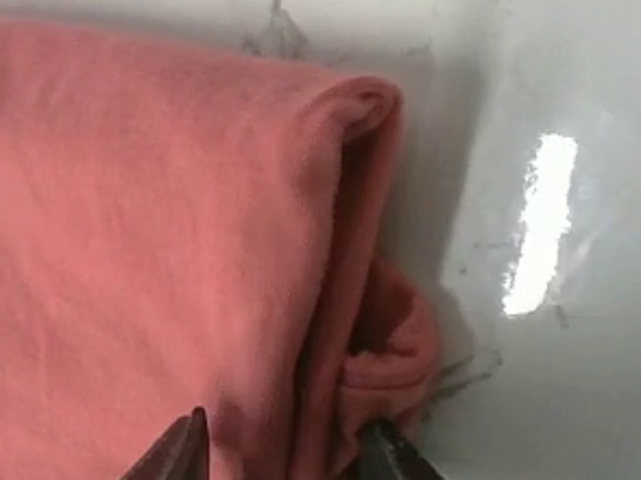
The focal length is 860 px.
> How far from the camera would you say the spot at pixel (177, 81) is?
Roughly 13.9 cm
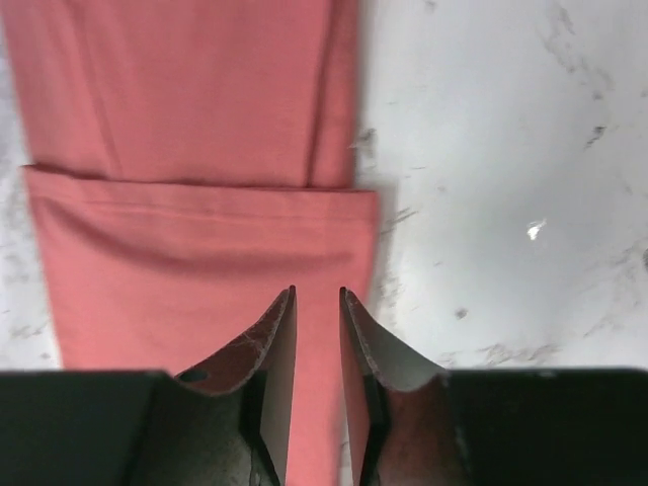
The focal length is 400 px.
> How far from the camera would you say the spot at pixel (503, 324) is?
Roughly 19.0 cm
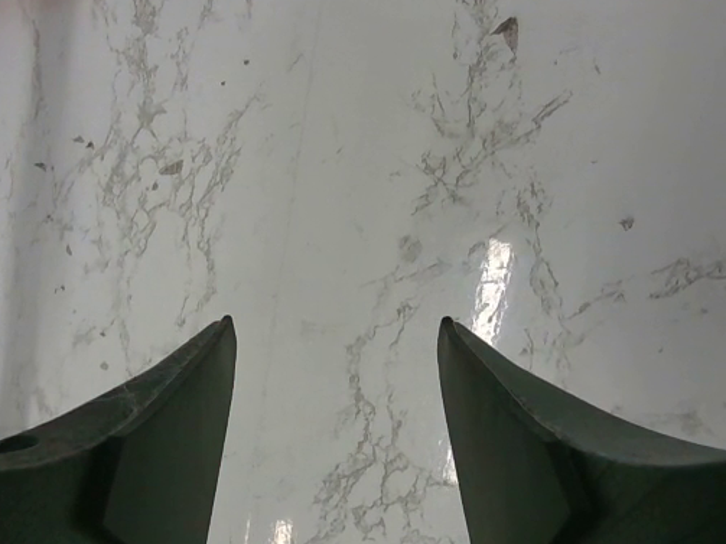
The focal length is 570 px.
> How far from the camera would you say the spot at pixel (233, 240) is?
Roughly 34.7 cm
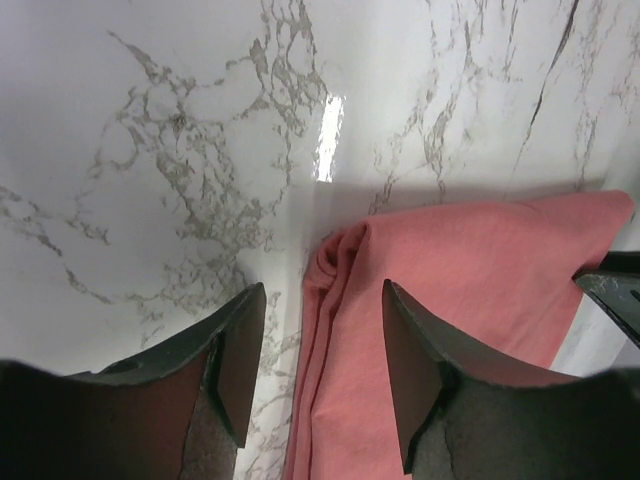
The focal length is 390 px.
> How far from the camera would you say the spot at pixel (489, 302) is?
Roughly 22.0 cm
